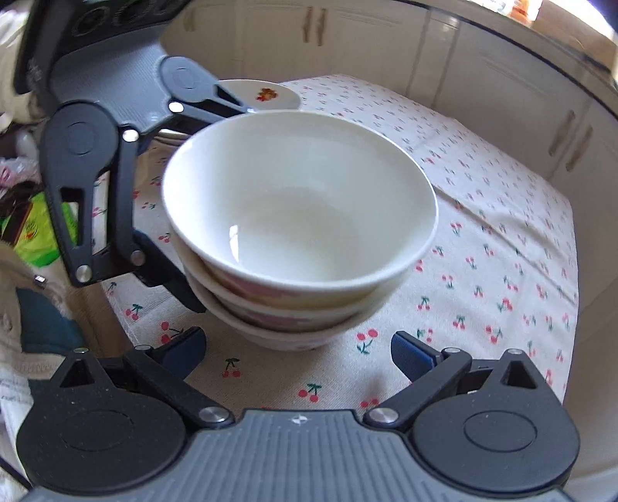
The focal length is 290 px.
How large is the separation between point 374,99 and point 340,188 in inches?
16.08

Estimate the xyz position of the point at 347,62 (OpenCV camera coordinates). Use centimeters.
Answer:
(14.7, -63.5, 72.9)

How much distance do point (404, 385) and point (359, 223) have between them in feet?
0.315

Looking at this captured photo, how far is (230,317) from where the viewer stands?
0.105 metres

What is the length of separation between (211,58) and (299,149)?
1414 millimetres

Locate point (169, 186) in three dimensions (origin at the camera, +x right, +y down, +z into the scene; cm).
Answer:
(-4.9, -2.9, 9.6)

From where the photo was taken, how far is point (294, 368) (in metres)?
0.150

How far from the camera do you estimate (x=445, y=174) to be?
0.305 m

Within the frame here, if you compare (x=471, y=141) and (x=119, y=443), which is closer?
(x=119, y=443)

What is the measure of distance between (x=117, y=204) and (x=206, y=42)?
1470 mm

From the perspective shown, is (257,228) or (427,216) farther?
(257,228)

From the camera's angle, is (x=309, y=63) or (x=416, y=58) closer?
(x=416, y=58)

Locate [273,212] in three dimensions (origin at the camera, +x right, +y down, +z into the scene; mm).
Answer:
(-15, -28, 151)

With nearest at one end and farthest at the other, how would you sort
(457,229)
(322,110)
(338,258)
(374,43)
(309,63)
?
(338,258) < (457,229) < (322,110) < (374,43) < (309,63)

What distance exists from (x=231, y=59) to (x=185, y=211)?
1.311 meters

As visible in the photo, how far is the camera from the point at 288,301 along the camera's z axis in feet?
0.278

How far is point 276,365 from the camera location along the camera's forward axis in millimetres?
150

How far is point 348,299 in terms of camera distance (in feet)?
0.286

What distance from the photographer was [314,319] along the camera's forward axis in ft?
0.305

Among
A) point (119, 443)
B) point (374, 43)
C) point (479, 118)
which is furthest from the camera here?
point (374, 43)

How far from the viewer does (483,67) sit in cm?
47.7

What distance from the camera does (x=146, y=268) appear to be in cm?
12.2

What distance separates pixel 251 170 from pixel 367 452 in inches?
5.33
